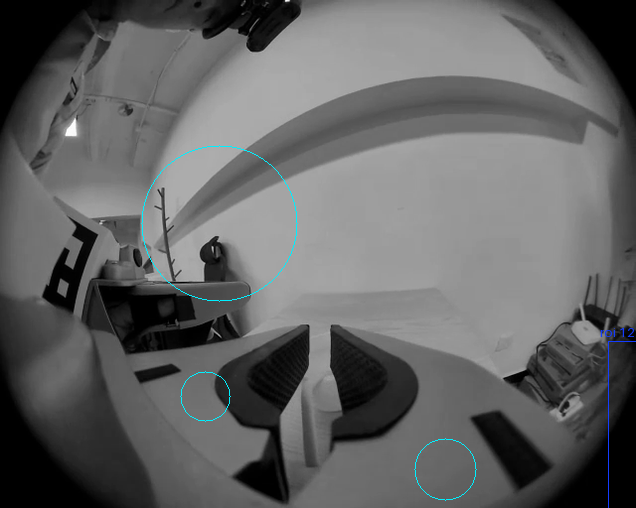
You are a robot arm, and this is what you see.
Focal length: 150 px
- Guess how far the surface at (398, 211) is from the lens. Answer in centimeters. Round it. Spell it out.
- fifty-three centimetres
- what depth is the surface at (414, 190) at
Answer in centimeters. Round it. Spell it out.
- forty-nine centimetres
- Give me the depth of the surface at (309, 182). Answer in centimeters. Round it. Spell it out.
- sixty-six centimetres
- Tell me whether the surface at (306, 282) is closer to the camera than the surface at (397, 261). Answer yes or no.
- no
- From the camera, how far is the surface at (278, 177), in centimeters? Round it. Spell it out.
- seventy-three centimetres
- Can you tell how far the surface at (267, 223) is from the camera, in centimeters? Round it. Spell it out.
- eighty centimetres
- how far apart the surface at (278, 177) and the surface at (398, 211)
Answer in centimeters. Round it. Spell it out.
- sixty-one centimetres
